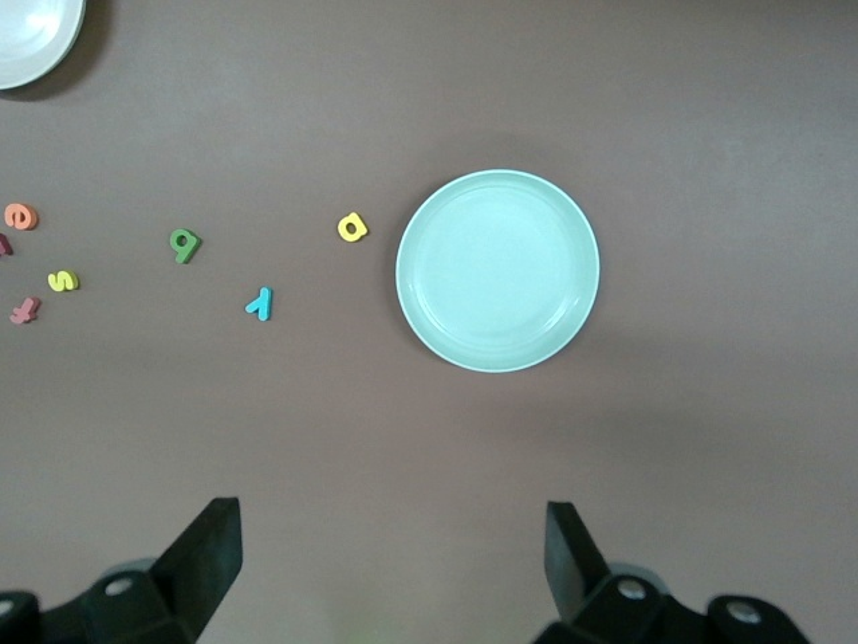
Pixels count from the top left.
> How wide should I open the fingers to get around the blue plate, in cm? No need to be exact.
Just about 20 cm.
